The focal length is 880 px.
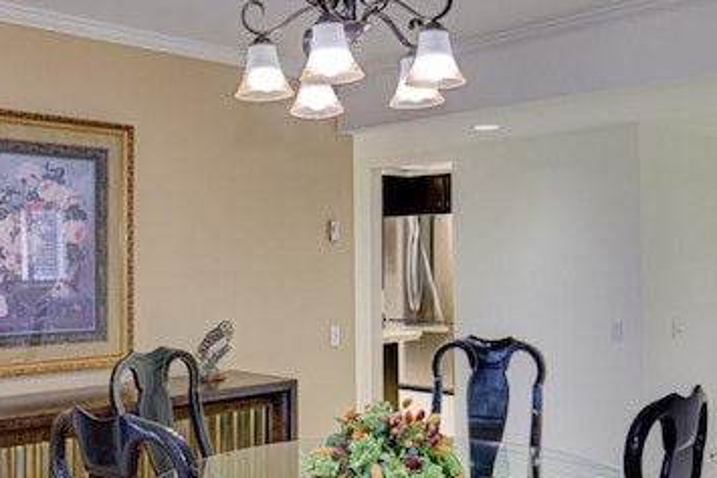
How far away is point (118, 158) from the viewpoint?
12.9 feet

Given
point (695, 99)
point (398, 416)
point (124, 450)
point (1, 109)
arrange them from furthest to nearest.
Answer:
point (695, 99) → point (1, 109) → point (398, 416) → point (124, 450)

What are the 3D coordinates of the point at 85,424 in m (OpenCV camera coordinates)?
(-0.50, 0.34, 1.60)

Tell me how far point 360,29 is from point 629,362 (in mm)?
3551

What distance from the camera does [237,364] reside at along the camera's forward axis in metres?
4.40

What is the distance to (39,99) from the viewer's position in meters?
3.72

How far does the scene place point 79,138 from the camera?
3816 millimetres

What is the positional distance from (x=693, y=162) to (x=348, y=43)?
413cm

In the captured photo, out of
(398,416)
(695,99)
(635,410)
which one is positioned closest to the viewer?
(398,416)

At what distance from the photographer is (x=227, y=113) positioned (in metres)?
4.39

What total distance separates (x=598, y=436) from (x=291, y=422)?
2.23 m

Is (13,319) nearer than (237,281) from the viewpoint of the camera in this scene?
Yes

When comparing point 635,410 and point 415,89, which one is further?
point 635,410

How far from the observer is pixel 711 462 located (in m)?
5.70

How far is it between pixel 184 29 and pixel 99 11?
1.34 ft

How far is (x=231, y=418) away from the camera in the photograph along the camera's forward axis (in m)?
3.80

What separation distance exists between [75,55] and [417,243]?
442 cm

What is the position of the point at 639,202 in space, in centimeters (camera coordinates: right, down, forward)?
(165, -21, 516)

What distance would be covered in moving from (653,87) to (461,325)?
2.68 meters

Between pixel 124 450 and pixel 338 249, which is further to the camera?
pixel 338 249

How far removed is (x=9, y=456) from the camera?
318 centimetres

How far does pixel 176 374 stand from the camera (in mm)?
4161

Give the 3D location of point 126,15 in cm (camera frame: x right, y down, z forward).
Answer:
(-97, -94, 372)
